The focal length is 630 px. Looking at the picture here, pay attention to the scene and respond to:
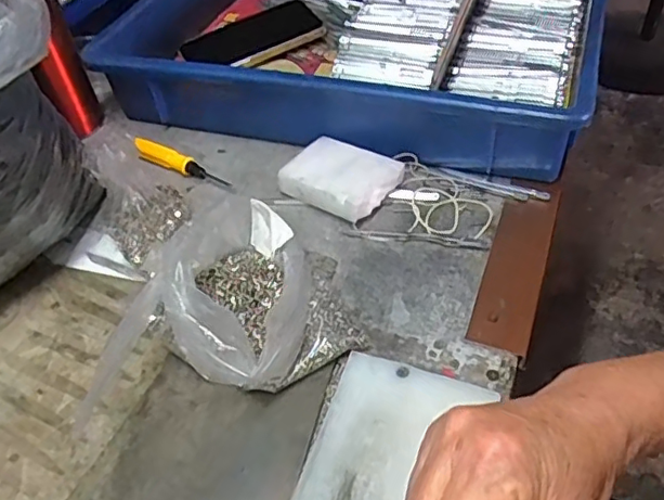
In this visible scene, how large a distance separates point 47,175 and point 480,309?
0.961 ft

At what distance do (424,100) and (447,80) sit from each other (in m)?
0.061

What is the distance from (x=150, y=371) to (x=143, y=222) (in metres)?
0.114

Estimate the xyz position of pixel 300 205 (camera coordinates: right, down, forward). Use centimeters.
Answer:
(-2.5, -3.5, 49.4)

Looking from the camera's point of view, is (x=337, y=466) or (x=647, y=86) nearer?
(x=337, y=466)

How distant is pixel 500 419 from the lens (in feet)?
0.782

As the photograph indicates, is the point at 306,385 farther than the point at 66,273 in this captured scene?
No

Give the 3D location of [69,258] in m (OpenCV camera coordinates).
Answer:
(-0.195, 0.006, 0.477)

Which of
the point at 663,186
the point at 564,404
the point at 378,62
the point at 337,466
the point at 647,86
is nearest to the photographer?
the point at 564,404

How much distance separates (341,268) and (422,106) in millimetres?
133

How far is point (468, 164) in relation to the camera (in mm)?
498

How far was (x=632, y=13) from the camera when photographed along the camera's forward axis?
1751 millimetres

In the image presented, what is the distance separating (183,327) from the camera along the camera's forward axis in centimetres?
36.7

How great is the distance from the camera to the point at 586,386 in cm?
27.1

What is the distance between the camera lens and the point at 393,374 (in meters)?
0.377

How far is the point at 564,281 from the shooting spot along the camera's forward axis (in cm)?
125.2

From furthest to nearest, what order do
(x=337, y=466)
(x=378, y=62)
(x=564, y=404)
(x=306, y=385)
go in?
1. (x=378, y=62)
2. (x=306, y=385)
3. (x=337, y=466)
4. (x=564, y=404)

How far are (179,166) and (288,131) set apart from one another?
0.317ft

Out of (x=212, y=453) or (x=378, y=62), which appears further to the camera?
(x=378, y=62)

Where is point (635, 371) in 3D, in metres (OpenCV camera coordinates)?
(0.135, 0.054, 0.273)

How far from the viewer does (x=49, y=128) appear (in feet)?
1.352

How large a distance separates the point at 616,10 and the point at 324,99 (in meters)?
1.628

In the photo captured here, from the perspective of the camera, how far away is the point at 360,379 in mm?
375
